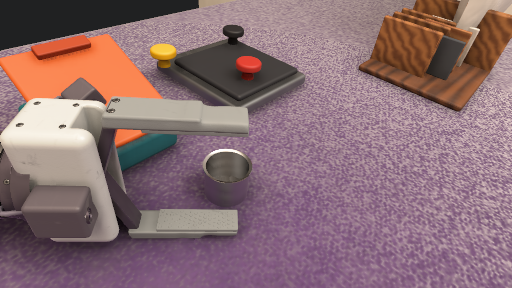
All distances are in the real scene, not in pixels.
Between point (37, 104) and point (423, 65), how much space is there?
557 mm

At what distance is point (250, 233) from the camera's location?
29.9 centimetres

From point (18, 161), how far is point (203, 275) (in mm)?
155

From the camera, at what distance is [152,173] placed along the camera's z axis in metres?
0.344

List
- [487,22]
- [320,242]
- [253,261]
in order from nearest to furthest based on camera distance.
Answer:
[253,261] → [320,242] → [487,22]

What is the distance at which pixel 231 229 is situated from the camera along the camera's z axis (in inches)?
11.20

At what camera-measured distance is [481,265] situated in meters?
0.297

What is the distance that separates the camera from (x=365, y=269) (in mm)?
282

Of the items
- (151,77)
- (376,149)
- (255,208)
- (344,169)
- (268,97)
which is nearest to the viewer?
(255,208)

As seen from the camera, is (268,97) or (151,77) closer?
(268,97)

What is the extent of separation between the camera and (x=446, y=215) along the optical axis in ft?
1.116

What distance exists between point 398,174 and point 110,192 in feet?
1.015

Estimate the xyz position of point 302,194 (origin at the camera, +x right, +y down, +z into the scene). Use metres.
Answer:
(0.049, 0.053, 0.342)

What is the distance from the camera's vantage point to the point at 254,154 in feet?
1.259

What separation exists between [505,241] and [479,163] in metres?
0.123

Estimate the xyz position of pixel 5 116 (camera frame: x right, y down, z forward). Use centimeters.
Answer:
(-30.1, -3.3, 39.1)

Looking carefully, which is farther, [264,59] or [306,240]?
[264,59]

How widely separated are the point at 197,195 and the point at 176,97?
186 mm

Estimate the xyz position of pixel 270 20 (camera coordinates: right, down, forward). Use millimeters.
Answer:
(33, -284, 748)

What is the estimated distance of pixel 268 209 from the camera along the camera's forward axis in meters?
0.322

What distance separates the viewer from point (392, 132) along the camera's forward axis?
448mm

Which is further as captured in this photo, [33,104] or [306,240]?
[306,240]

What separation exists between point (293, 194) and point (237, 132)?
150mm
